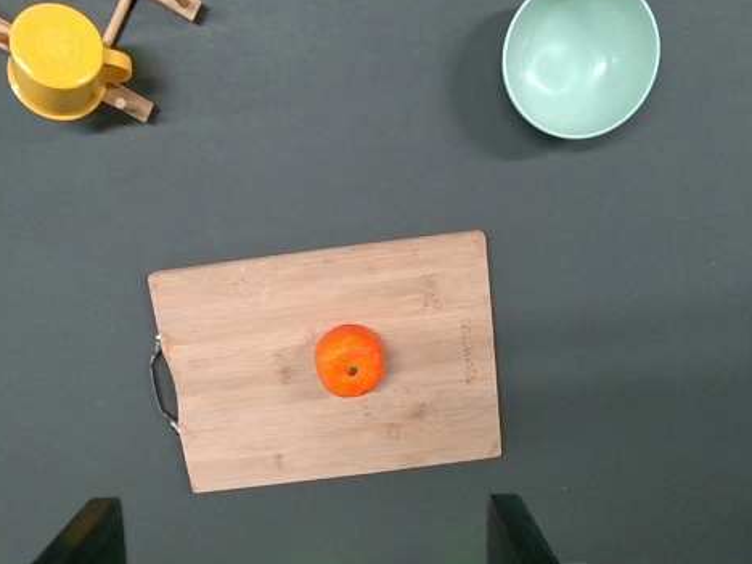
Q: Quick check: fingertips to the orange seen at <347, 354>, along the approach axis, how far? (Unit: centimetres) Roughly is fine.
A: Around 40cm forward.
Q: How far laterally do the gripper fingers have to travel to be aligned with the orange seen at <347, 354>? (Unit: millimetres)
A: 10mm right, approximately.
